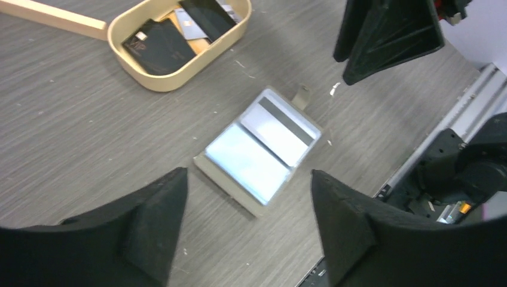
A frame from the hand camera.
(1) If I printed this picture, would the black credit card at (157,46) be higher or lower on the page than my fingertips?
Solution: higher
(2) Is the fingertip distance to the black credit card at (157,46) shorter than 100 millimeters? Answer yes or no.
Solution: no
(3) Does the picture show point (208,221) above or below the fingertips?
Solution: below
